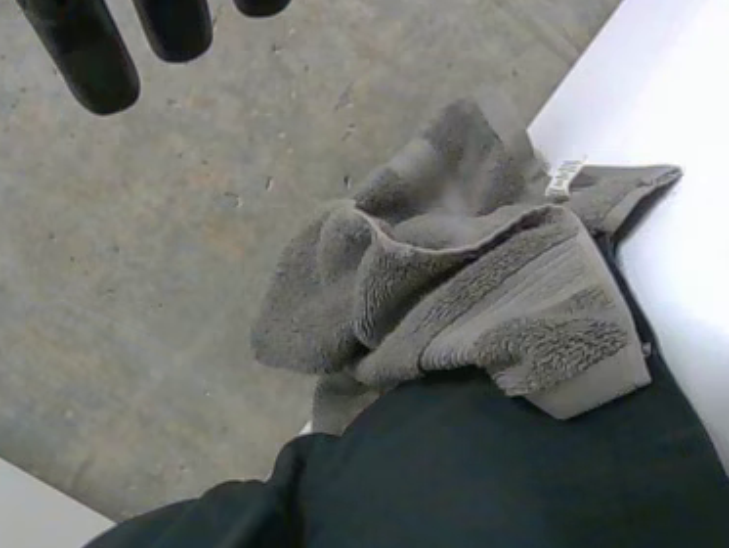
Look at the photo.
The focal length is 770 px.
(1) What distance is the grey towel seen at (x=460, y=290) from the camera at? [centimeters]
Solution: 38.1 cm from the camera.
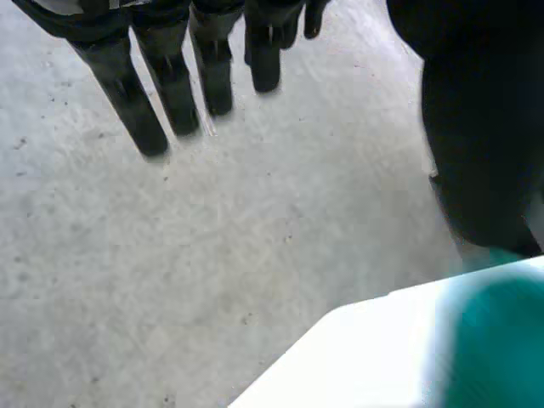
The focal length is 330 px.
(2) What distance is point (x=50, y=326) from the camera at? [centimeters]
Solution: 49.0 cm from the camera.
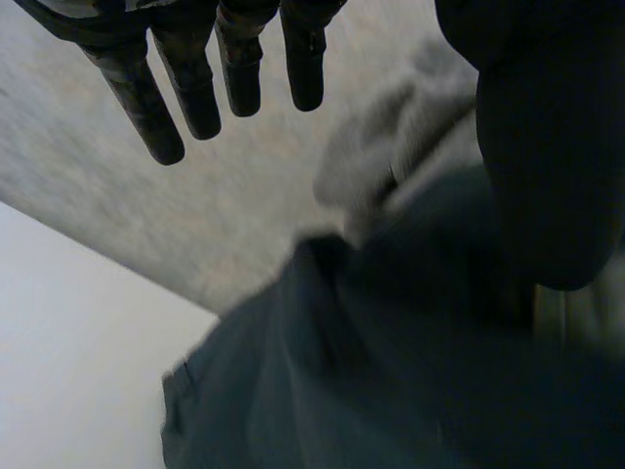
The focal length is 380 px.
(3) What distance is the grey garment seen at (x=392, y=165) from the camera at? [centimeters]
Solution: 34.3 cm from the camera.
